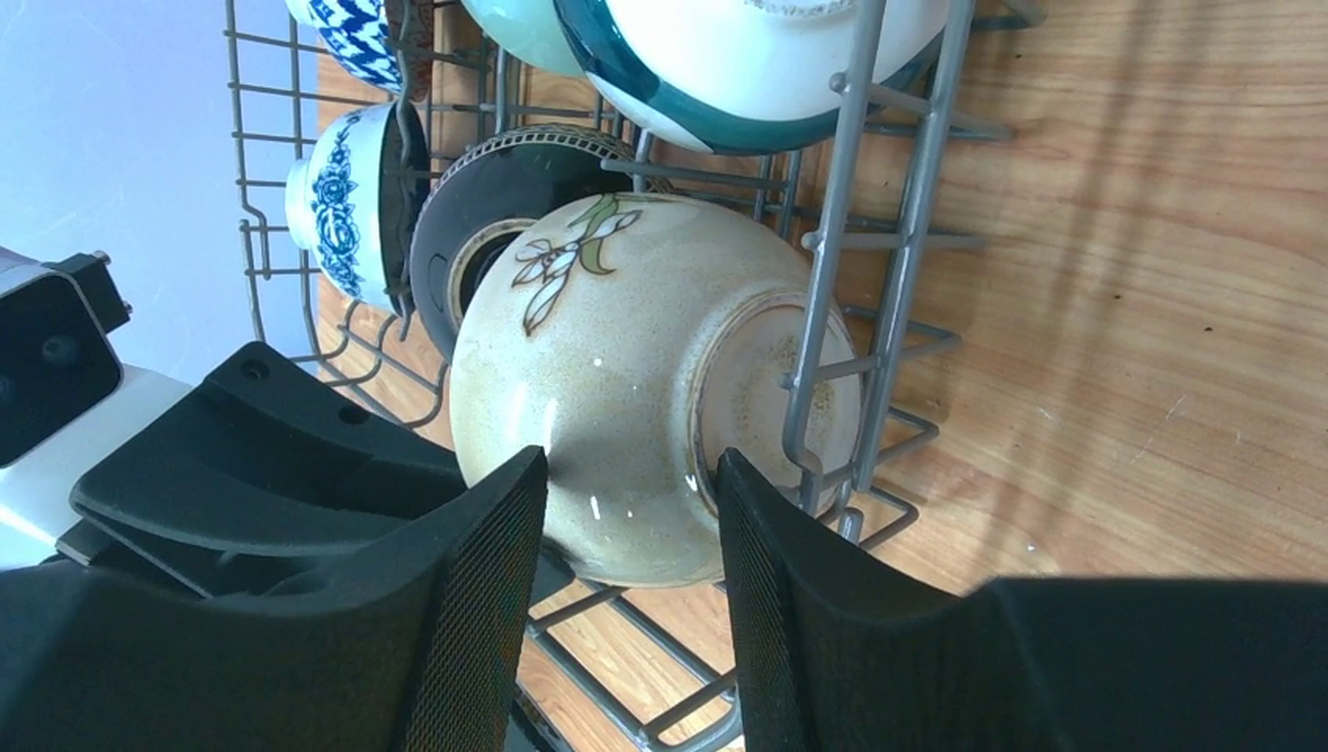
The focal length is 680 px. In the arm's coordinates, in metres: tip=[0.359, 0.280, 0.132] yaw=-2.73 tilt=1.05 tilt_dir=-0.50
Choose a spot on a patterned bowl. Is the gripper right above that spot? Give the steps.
Patterned bowl: at (528, 171)
Where the gripper would land: (631, 460)
Error right in the image: about -0.087 m
Error up in the image: about 0.077 m
Image right, in the arm's axes = (cos(yaw), sin(yaw)) = (cos(-2.73), sin(-2.73)) = (-0.916, -0.400)
Image up, in the arm's axes = (-sin(yaw), cos(yaw)) = (0.400, -0.916)
Move = error right * image right + error up * image up = -0.087 * (-0.916, -0.400) + 0.077 * (0.400, -0.916) = (0.110, -0.036) m
Target = tip + move = (0.359, 0.280) + (0.110, -0.036) = (0.469, 0.244) m
Distance to move = sqrt(0.110^2 + (-0.036)^2) = 0.116 m
Lined up (within 0.02 m)? 0.116 >= 0.02, so no
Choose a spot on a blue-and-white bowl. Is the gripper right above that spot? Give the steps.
Blue-and-white bowl: at (357, 196)
Where the gripper would land: (631, 460)
Error right in the image: about -0.227 m
Error up in the image: about 0.084 m
Image right, in the arm's axes = (cos(yaw), sin(yaw)) = (cos(-2.73), sin(-2.73)) = (-0.916, -0.400)
Image up, in the arm's axes = (-sin(yaw), cos(yaw)) = (0.400, -0.916)
Move = error right * image right + error up * image up = -0.227 * (-0.916, -0.400) + 0.084 * (0.400, -0.916) = (0.242, 0.014) m
Target = tip + move = (0.359, 0.280) + (0.242, 0.014) = (0.601, 0.294) m
Distance to move = sqrt(0.242^2 + 0.014^2) = 0.242 m
Lined up (within 0.02 m)? 0.242 >= 0.02, so no
